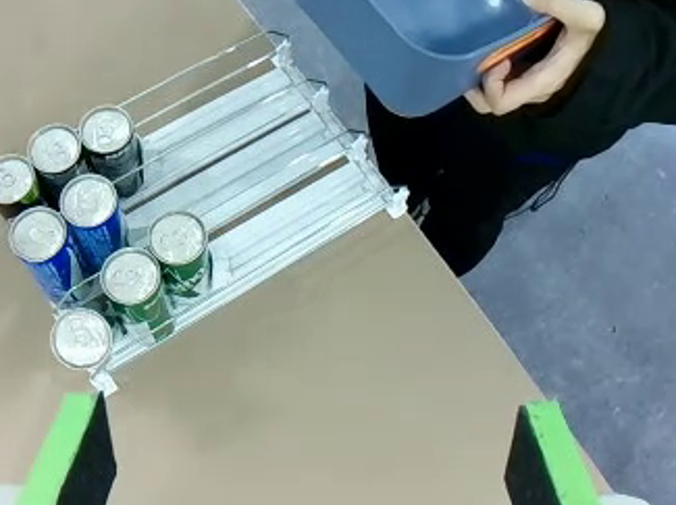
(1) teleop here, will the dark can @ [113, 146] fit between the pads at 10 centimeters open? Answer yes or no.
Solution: yes
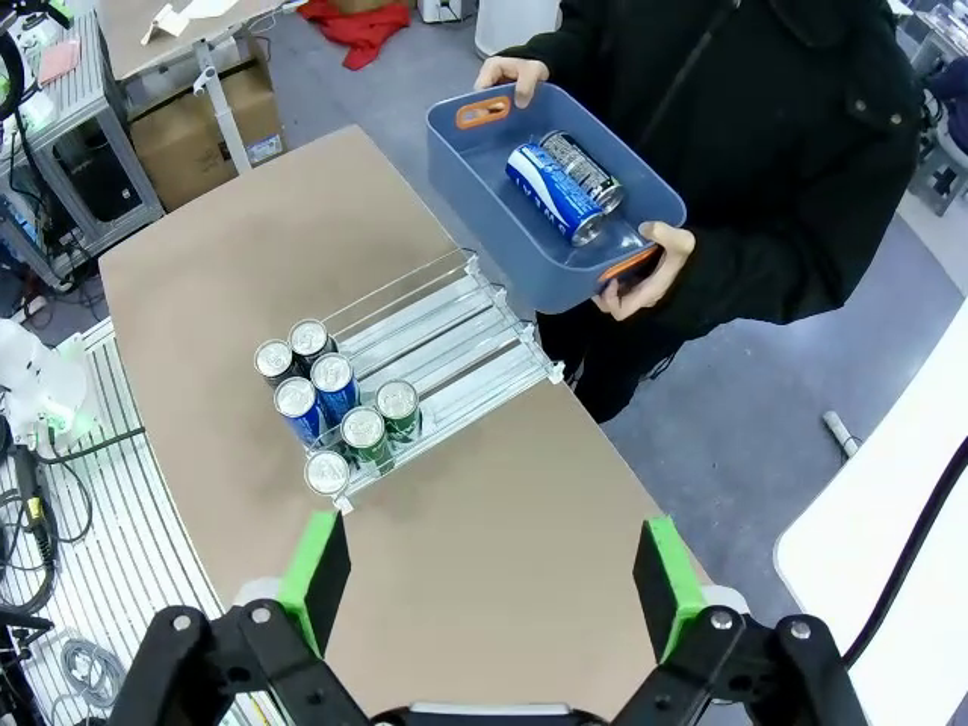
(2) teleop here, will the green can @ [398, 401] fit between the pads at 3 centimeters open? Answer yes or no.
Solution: no
